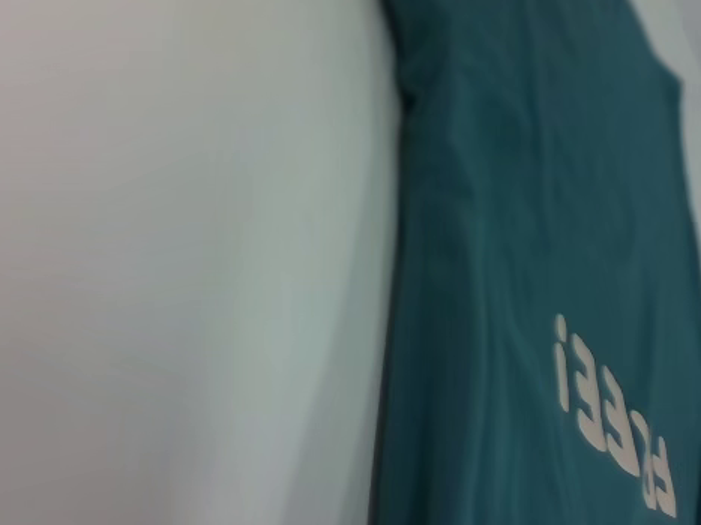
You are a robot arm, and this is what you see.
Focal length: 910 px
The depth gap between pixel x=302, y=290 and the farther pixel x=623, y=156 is 38.8 cm.
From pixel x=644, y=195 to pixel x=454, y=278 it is 41.9 cm.
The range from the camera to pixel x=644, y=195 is 66.5 cm.
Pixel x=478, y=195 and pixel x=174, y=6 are 12.7 cm apart.
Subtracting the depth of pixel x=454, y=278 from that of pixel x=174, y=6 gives -5.8 cm.
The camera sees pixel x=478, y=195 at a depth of 31.7 cm.
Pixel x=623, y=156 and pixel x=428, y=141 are 35.6 cm apart.
